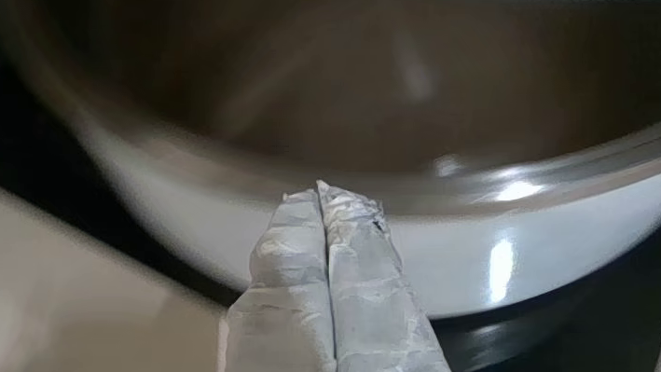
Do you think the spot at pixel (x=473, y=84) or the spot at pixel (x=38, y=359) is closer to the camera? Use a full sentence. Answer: Between the spot at pixel (x=38, y=359) and the spot at pixel (x=473, y=84), the nearer to the camera turns out to be the spot at pixel (x=38, y=359).
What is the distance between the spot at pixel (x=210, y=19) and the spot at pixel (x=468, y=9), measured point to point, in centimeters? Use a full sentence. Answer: The distance from the spot at pixel (x=210, y=19) to the spot at pixel (x=468, y=9) is 13.5 cm.
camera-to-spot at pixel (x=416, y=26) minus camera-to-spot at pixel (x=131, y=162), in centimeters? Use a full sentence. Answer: The difference in camera distance, the spot at pixel (x=416, y=26) minus the spot at pixel (x=131, y=162), is 12.2 cm.
